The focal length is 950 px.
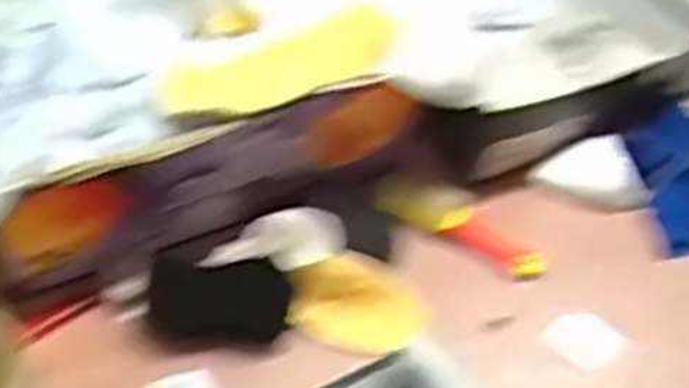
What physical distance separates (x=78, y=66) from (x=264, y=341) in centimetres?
27.2

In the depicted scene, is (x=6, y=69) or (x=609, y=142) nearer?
(x=6, y=69)

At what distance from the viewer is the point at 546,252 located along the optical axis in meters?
0.86

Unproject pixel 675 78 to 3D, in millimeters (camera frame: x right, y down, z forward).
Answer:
(313, -107, 989)

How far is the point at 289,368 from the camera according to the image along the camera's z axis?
76.5 centimetres

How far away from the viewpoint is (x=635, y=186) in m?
0.92

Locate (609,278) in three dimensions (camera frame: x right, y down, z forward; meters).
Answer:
(0.228, 0.076, 0.869)

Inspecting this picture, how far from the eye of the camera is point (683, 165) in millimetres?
937

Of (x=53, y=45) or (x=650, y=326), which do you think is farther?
(x=650, y=326)

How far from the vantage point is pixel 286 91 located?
32.29 inches

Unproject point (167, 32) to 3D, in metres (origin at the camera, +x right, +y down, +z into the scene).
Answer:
(-0.145, -0.130, 0.780)

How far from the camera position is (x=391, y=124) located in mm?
828

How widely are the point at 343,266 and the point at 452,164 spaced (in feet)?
0.57

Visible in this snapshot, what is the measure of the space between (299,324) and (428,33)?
18.50 inches

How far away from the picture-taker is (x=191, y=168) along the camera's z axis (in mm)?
744

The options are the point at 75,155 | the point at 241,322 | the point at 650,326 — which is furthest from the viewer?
the point at 650,326

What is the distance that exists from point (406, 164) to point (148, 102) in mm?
265

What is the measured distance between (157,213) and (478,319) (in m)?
0.28

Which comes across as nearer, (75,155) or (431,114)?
(75,155)

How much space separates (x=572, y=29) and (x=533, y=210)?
0.672 ft

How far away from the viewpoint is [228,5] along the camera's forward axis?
2.709ft

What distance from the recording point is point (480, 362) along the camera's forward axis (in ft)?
2.56

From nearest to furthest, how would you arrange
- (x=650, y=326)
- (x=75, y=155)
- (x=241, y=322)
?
(x=75, y=155)
(x=241, y=322)
(x=650, y=326)
